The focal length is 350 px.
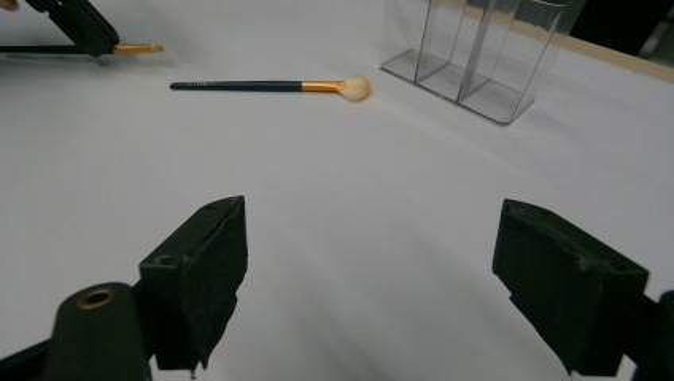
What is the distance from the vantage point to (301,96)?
0.923ft

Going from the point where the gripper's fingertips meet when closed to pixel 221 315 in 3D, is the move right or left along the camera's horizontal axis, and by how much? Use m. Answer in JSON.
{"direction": "left", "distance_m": 0.036}

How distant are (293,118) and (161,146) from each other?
94 mm

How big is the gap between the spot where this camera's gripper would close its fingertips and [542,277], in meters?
0.053

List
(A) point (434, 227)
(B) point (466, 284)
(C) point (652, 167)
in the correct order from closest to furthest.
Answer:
(B) point (466, 284) → (A) point (434, 227) → (C) point (652, 167)

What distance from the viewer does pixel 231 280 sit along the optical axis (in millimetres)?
85

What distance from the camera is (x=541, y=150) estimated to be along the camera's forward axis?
24.0cm

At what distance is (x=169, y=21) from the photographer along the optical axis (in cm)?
38.4

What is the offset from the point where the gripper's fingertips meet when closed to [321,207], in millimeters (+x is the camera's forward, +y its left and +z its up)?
(88, 17, -3)

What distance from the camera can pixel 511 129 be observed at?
256mm

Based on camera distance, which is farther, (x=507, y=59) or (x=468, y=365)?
(x=507, y=59)

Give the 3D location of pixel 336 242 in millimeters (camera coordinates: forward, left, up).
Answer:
(184, 0, -28)

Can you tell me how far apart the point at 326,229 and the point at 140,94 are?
0.207 m

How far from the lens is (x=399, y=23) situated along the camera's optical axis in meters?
0.276

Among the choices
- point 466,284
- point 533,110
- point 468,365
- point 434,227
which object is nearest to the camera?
point 468,365

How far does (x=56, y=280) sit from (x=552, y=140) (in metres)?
0.315

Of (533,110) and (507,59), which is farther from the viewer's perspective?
(533,110)

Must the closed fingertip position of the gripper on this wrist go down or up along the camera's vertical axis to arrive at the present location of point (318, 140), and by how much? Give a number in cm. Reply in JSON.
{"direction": "up", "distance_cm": 4.2}

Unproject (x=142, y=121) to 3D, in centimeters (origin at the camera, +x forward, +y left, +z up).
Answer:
(25.7, 14.5, 5.2)

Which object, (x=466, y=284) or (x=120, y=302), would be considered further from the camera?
(x=466, y=284)

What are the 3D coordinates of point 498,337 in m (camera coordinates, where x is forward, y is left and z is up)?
(0.150, -0.071, -0.064)

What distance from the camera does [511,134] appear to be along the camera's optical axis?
0.251 meters

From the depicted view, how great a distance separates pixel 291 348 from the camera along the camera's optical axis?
0.481ft

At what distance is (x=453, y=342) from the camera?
14.9cm

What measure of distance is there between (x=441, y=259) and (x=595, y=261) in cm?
11.3

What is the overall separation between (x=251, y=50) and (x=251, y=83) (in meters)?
0.075

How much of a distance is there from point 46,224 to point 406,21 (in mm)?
277
